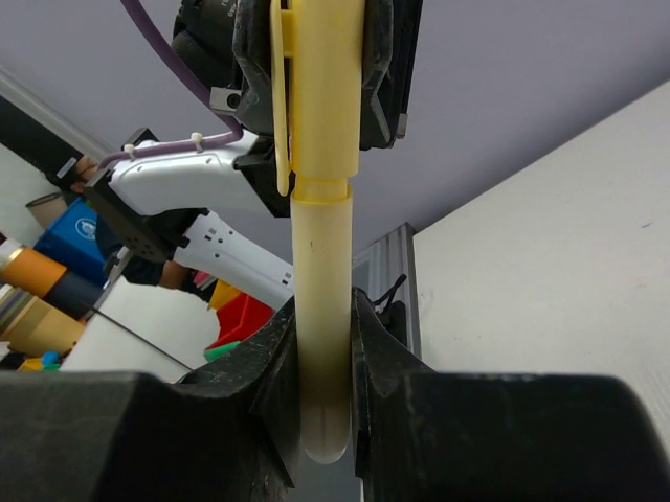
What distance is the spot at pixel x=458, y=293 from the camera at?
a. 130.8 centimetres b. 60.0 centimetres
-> b.
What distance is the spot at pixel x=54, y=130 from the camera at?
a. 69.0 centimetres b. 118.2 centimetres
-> a.
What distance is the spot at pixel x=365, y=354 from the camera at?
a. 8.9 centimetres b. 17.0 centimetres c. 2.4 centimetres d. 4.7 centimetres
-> a.
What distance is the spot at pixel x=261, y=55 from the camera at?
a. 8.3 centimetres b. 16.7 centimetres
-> a.
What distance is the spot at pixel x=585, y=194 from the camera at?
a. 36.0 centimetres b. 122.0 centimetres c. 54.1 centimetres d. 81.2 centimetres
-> c.
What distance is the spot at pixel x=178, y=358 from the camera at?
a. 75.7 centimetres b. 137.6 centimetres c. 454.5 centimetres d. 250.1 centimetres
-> d.
